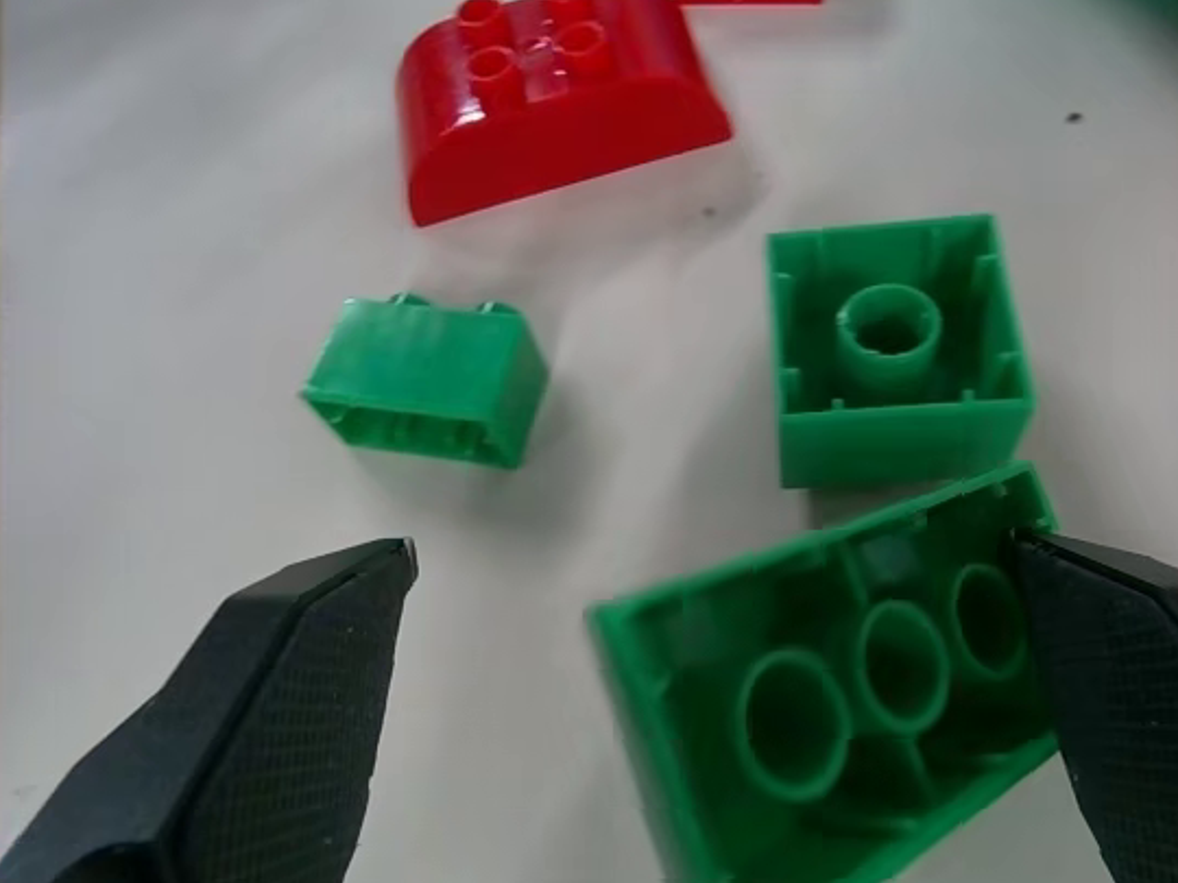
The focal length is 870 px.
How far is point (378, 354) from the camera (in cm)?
13.4
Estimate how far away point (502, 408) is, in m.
0.132
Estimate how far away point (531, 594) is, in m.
0.131
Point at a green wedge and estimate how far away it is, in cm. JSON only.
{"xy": [847, 735], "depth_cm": 8.8}
